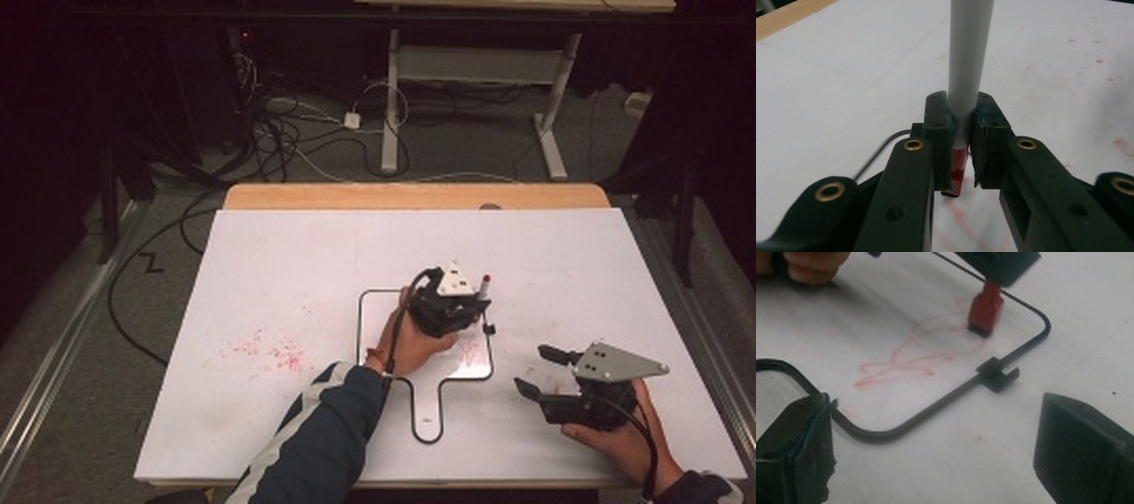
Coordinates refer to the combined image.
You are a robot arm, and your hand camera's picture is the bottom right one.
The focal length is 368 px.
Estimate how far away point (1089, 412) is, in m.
0.088
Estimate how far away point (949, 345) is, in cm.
21.8
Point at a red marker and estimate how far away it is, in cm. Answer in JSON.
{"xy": [984, 310], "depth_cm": 21.2}
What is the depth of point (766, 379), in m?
0.192
